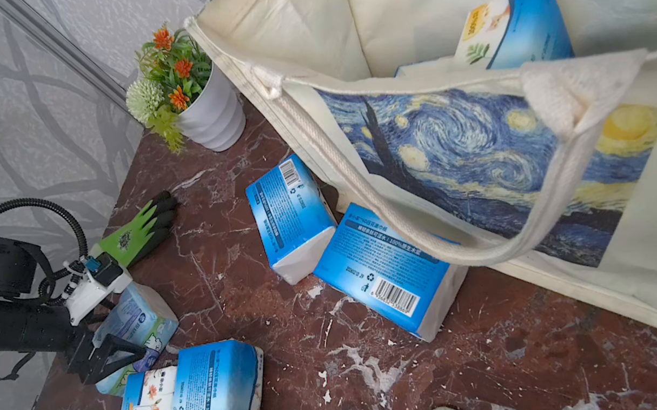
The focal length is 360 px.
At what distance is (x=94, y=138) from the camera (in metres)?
0.830

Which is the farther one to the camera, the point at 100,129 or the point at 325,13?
the point at 100,129

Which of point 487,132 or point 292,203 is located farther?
point 292,203

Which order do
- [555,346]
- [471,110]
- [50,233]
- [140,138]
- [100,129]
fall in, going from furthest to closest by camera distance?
[140,138] → [100,129] → [50,233] → [555,346] → [471,110]

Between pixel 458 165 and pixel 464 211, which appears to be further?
pixel 464 211

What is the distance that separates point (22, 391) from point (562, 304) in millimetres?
933

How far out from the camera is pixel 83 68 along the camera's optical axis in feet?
2.623

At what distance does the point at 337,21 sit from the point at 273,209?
0.686 ft

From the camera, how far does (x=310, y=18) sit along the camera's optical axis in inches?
13.50

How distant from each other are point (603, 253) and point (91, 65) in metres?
0.952

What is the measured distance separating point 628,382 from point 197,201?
2.047ft

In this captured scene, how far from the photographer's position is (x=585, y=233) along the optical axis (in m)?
0.274

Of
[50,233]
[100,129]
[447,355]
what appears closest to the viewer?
[447,355]

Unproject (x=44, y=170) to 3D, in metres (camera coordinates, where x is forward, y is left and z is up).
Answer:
(0.734, 0.596, 0.065)

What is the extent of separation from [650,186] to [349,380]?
30.9 cm

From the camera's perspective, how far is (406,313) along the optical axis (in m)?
0.338

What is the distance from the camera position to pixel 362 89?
0.201 m

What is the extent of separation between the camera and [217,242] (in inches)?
23.30

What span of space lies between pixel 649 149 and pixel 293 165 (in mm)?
356

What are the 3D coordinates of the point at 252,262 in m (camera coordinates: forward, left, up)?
(0.540, 0.116, -0.082)

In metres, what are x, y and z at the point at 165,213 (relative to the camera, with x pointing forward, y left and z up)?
(0.656, 0.302, -0.016)

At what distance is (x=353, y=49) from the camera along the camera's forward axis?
0.412m

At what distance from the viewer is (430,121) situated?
0.295 metres
